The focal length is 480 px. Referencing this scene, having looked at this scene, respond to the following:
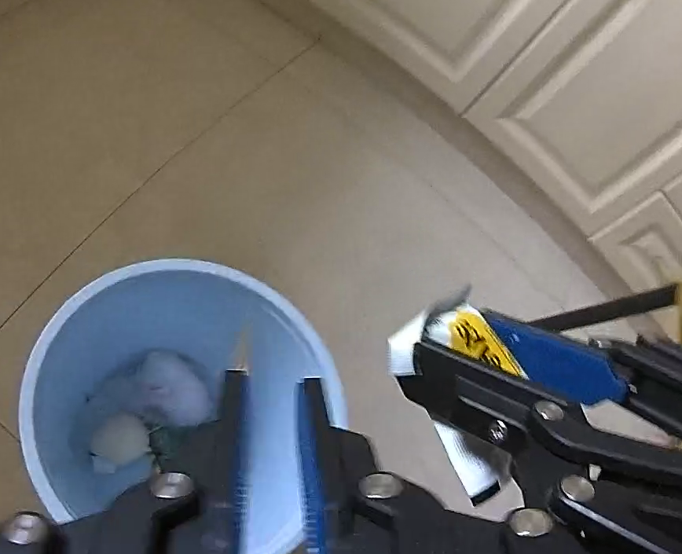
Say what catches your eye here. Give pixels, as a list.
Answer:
- light blue trash bin (76, 343)
- thin yellow wrapper (243, 343)

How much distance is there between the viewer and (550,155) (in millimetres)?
1017

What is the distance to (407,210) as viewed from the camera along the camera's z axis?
2.972ft

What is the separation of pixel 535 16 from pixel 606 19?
0.144 metres

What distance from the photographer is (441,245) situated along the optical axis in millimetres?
902

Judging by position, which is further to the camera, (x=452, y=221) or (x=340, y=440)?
(x=452, y=221)

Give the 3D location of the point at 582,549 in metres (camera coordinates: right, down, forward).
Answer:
(0.039, 0.042, 0.062)

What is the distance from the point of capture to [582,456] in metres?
0.099

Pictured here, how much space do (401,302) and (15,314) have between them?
579 mm

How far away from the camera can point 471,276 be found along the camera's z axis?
906 mm

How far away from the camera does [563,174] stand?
1034 mm

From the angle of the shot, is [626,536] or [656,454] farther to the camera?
[656,454]

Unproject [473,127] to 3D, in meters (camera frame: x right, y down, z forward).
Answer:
(0.312, -0.336, 1.073)

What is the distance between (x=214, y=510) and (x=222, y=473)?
0.010 meters

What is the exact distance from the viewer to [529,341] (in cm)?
19.1

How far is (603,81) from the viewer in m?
0.830

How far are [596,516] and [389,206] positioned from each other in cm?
82.6
